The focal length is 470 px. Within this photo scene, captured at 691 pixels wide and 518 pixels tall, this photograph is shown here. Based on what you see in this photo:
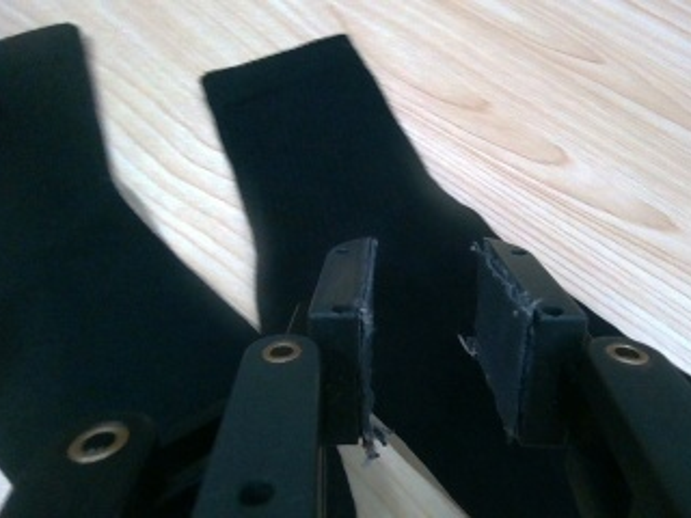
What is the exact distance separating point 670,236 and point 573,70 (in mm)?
92

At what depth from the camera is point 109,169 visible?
199mm

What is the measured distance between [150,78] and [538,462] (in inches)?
8.71

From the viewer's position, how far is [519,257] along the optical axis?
0.304ft

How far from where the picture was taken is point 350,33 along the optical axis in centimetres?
22.9

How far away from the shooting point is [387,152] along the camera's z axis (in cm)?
19.6

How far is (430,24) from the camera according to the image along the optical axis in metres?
0.231

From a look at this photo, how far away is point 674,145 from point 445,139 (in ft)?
0.333

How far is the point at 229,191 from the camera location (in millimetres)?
192

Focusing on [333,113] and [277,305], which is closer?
[277,305]

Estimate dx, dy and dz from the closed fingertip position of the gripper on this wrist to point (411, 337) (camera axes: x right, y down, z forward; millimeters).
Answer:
(6, 21, 50)

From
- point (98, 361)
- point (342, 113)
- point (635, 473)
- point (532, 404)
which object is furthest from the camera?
point (342, 113)

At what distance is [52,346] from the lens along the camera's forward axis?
163 millimetres

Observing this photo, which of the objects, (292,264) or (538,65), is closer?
(292,264)

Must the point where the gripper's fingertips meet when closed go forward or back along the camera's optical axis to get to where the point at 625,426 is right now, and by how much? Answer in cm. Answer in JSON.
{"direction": "back", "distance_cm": 5.8}

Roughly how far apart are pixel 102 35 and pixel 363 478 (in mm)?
231

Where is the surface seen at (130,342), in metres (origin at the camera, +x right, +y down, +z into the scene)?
(-0.072, 0.028, 0.163)

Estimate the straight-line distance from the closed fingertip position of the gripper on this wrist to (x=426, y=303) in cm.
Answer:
5.8

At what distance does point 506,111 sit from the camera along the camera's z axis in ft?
0.675

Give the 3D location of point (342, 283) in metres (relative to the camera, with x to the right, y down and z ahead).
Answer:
(0.000, 0.004, 0.085)

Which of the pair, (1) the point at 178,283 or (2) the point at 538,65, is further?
(2) the point at 538,65

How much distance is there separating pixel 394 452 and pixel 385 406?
1.4 centimetres

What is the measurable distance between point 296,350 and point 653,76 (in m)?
0.232

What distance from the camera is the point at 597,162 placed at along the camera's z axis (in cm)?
19.3

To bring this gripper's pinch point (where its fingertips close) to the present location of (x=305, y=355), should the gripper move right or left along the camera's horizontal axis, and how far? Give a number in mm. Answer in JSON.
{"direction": "left", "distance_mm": 23}

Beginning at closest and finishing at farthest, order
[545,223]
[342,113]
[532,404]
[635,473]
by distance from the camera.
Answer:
1. [635,473]
2. [532,404]
3. [545,223]
4. [342,113]

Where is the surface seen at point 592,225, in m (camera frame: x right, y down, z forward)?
(0.099, -0.013, 0.180)
